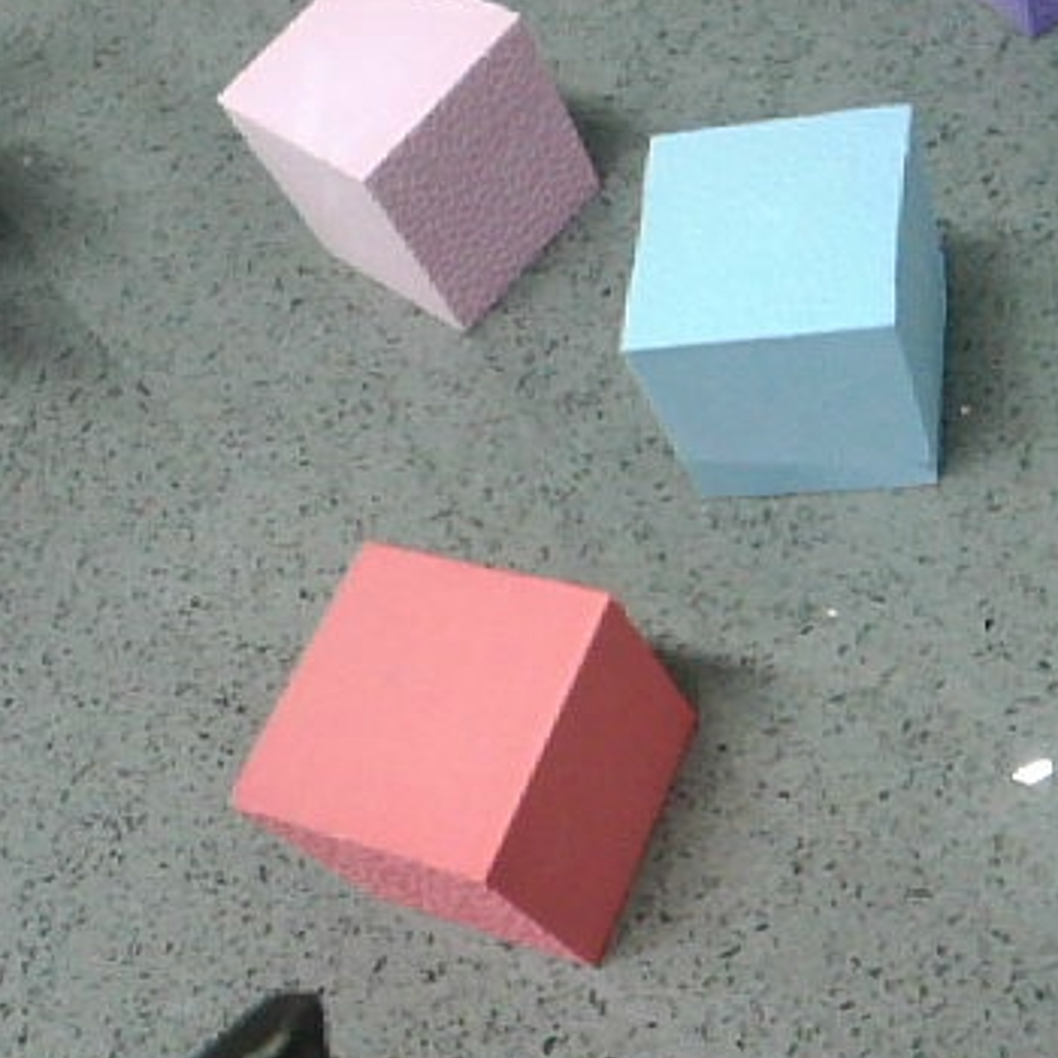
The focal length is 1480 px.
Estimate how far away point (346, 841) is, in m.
0.283
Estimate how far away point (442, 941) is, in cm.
33.4
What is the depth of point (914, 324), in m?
0.324
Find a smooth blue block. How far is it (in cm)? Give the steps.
Pixel: (787, 288)
Endpoints: (773, 122), (794, 491)
Size in pixels = sqrt((794 - 773)^2 + (491 - 122)^2) = 370 px
True size ≈ 8.2 cm
Distance from the camera = focal length * true size / size in pixels = 1480 * 8.2 / 370 = 32.8 cm
